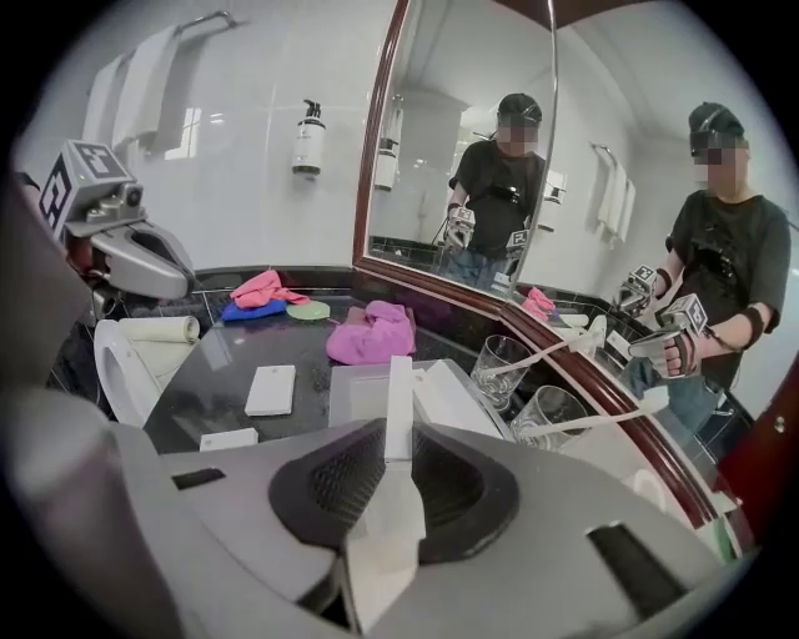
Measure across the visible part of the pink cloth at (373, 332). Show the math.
Real span ≈ 15.5 cm
Opposite edges: (333, 332), (413, 332)
Span in the image = 413 − 333 = 80 px
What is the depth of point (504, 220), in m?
0.28
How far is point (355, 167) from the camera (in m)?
0.37
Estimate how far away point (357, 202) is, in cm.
41.0
